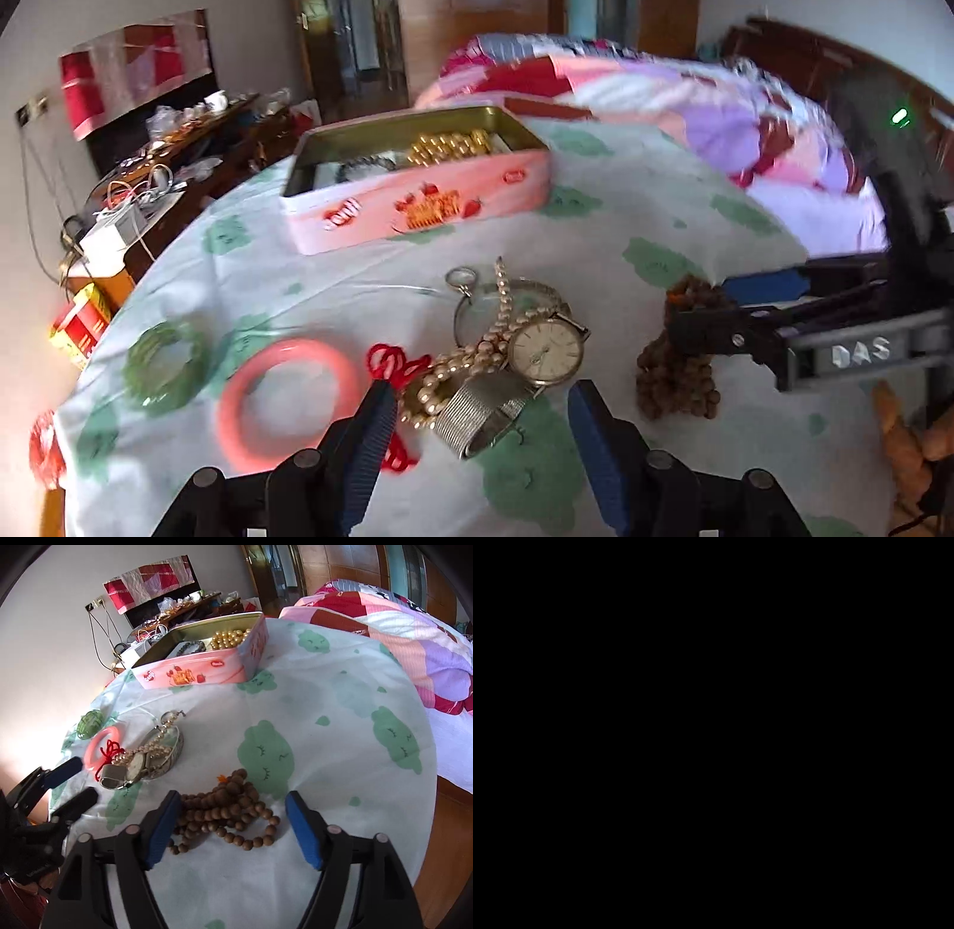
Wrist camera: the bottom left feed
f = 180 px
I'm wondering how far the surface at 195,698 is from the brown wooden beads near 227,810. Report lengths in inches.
6.1
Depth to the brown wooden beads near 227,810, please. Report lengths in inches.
4.6
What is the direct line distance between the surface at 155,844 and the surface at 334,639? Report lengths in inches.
12.4
